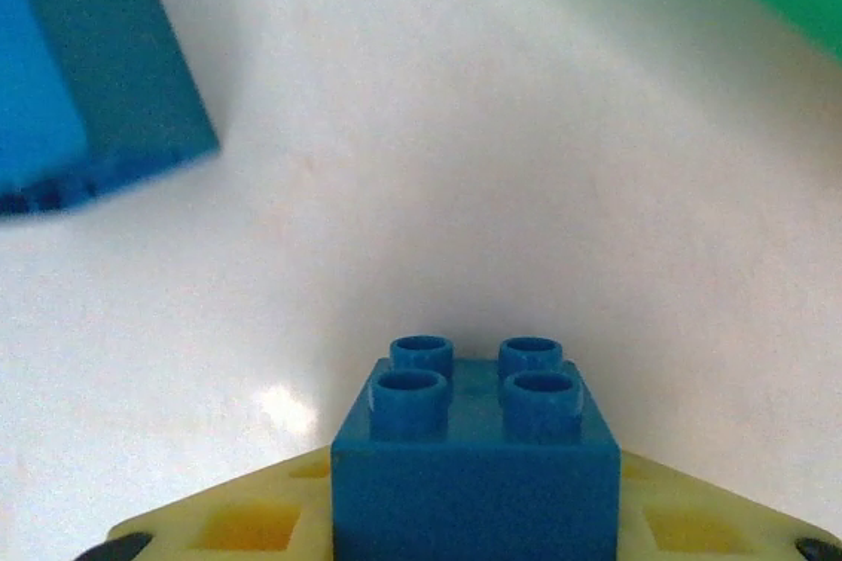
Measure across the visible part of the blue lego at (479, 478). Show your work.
True span ≈ 3.2 cm
Edge pixels: (332, 478), (619, 478)
Span in the image = 619 - 332 = 287 px
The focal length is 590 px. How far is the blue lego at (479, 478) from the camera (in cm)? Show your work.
Distance = focal length · true span / span in the image = 590 · 3.2 / 287 = 6.6 cm
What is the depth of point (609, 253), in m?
0.09
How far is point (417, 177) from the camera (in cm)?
9.3
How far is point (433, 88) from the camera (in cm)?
9.1
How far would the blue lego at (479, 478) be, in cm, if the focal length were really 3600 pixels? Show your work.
Distance = focal length · true span / span in the image = 3600 · 3.2 / 287 = 40.1 cm
